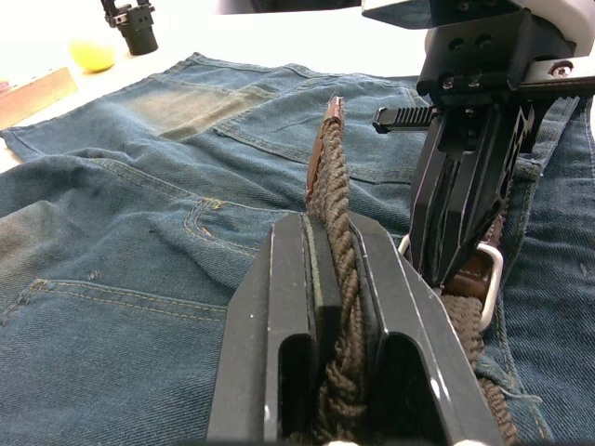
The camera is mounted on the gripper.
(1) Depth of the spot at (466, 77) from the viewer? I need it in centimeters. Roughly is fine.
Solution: Looks like 14 cm.
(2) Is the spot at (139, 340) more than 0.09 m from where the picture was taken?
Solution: Yes
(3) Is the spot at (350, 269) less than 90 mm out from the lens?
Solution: Yes
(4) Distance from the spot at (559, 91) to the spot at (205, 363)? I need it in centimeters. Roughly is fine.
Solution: Close to 18 cm.
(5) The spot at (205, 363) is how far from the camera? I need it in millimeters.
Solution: That's 173 mm.
